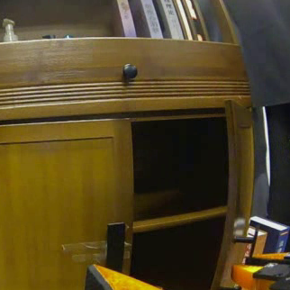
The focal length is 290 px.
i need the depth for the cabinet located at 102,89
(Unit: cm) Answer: 45.0
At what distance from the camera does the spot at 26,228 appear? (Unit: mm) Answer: 411
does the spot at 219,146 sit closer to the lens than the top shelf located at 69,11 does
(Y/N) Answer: Y
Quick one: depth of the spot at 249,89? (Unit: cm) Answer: 55.9
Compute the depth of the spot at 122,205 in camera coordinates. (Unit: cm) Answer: 47.1
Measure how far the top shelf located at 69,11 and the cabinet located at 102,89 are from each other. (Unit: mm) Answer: 528
